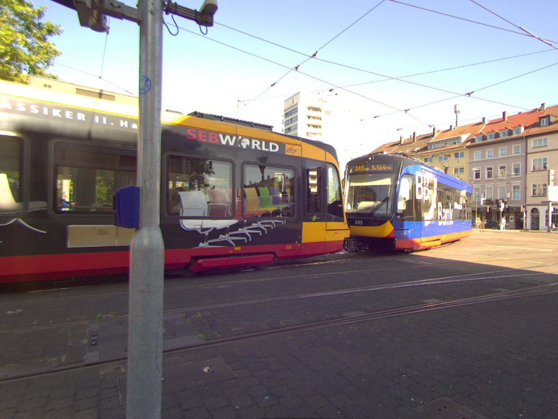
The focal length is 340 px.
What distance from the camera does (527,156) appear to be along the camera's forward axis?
5258 centimetres

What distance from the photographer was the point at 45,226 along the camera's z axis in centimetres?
573

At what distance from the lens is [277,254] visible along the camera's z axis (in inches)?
329

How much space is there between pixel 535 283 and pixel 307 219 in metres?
5.15

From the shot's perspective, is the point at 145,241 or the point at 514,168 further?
the point at 514,168

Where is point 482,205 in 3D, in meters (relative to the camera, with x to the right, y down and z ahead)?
(35.11, -0.70, 57.31)

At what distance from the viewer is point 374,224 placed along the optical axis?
1088cm

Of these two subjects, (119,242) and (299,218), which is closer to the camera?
(119,242)

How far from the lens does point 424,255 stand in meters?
11.0

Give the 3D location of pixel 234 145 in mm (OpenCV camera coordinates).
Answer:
(-989, -1363, 7732)

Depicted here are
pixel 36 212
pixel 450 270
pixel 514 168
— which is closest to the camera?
pixel 36 212

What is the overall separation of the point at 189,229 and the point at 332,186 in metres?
4.18

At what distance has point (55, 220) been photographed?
5819 mm

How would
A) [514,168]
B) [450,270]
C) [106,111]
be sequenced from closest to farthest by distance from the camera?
1. [106,111]
2. [450,270]
3. [514,168]

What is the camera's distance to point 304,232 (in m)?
8.80

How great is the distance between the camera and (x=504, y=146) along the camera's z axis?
183ft

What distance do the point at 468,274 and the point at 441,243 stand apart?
28.9ft

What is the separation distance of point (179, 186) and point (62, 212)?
201 centimetres

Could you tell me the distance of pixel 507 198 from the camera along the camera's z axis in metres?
55.1

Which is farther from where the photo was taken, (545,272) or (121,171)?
(545,272)

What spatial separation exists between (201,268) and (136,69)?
6231 millimetres

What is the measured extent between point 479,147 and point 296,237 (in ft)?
207

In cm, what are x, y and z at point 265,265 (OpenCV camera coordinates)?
(-32, 136, 870)
